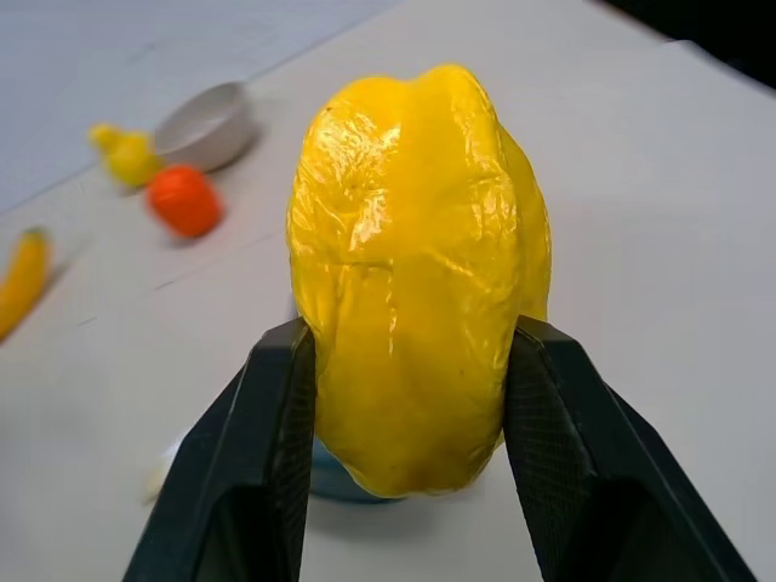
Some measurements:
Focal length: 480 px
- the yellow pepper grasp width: 2in
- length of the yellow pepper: 3in
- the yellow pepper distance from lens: 3in
